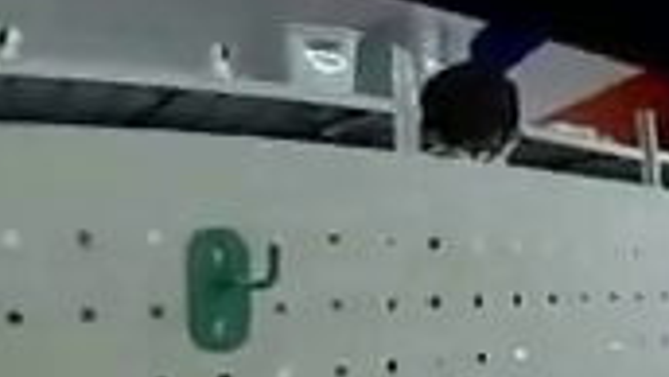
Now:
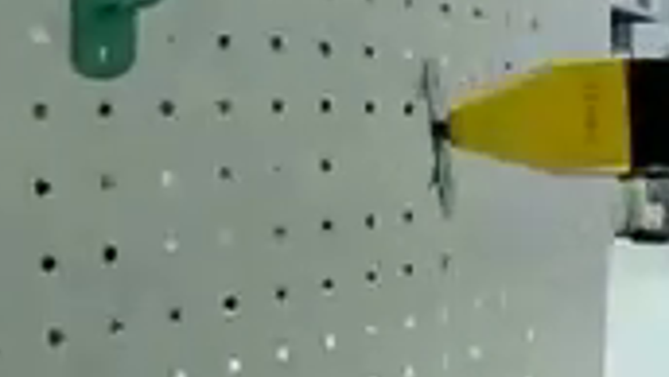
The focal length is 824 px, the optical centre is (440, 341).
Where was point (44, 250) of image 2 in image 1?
out of view
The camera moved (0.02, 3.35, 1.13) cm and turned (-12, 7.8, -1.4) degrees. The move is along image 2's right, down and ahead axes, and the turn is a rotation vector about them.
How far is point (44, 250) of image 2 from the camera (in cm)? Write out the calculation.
In image 1: out of view, so can't triangulate
Depth by eye ≈ 25.4 cm
